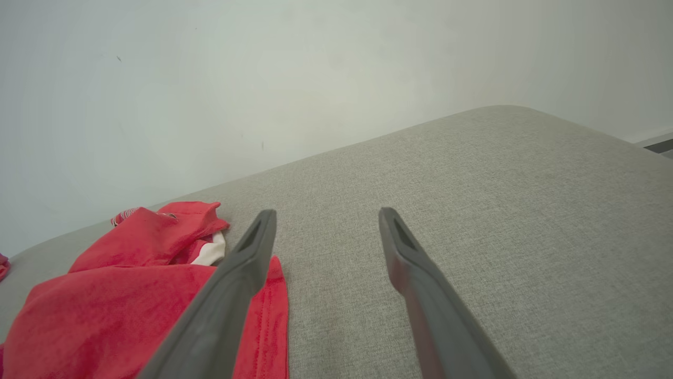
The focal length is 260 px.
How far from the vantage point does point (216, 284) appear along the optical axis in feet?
0.244

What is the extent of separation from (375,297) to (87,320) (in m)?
0.197

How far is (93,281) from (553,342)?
0.292 m

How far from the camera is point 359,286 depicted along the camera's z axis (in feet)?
0.627

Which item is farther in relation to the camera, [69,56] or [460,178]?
[69,56]

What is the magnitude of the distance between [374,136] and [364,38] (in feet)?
0.637

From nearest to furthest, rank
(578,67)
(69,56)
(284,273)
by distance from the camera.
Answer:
1. (284,273)
2. (69,56)
3. (578,67)

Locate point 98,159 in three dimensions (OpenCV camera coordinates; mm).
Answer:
(-558, -119, 572)

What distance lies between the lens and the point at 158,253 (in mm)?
220

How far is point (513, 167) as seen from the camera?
25.7 cm

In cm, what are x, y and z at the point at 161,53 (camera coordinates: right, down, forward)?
(-34.2, -30.3, 47.6)

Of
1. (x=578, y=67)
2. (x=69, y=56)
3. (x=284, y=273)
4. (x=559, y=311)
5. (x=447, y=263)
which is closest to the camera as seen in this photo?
(x=559, y=311)

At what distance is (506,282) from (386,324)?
83 mm

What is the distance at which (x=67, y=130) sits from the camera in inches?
20.92

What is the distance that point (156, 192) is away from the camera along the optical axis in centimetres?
62.6

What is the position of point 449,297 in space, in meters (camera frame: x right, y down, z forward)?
(0.030, 0.024, 0.069)

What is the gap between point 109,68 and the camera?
0.480 m

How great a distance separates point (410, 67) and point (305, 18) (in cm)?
22.7

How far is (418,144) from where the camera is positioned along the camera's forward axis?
1.167 feet

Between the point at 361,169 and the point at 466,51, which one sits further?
the point at 466,51

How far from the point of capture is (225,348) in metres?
0.064

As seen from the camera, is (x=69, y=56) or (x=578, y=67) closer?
(x=69, y=56)

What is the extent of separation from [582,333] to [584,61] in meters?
0.691
